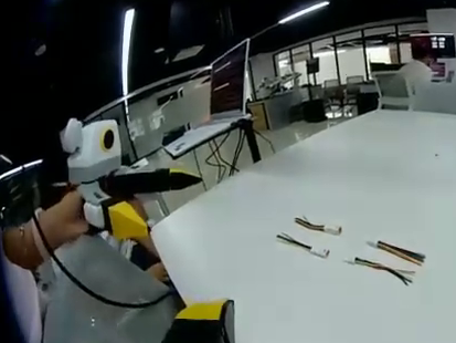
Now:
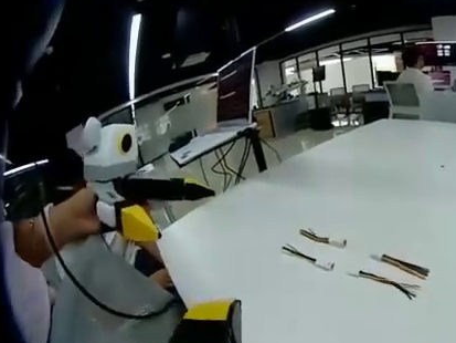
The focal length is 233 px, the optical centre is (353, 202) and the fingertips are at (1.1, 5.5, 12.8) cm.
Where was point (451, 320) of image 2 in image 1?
[448, 307]
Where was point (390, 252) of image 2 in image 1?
[386, 239]
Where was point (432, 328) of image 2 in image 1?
[429, 314]
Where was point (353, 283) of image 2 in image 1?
[349, 270]
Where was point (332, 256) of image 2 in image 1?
[328, 243]
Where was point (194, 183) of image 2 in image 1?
[181, 171]
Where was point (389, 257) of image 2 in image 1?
[384, 243]
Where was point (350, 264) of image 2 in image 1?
[346, 251]
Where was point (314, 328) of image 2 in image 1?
[310, 316]
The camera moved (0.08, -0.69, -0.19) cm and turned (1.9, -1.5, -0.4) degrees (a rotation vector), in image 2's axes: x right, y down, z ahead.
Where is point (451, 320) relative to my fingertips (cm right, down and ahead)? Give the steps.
In image 1: (448, 307)
Lens distortion: too large to triangulate
Depth by eye ≈ 21.4 cm
Right of the camera ≈ 10.6 cm
Down from the camera ≈ 12.9 cm
From the fingertips = (right, down, depth) - fingertips = (10.6, 12.9, 21.4) - (1.1, 5.5, 12.8) = (9.5, 7.4, 8.6) cm
Would closing now pinch that exact spot? no
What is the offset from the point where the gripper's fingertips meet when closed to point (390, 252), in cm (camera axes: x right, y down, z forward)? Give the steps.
In image 1: (386, 239)
Lens distortion: small
With the camera's turn undone = (386, 239) rotated by (-1.9, 1.5, 0.4) degrees = (392, 247)
Shift in y = 247 - 252 = -5 px, too small to triangulate
Depth by eye ≈ 32.4 cm
Right of the camera ≈ 5.3 cm
Down from the camera ≈ 7.2 cm
From the fingertips = (right, down, depth) - fingertips = (5.3, 7.2, 32.4) - (1.1, 5.5, 12.8) = (4.2, 1.7, 19.6) cm
Would closing now pinch that exact spot? no
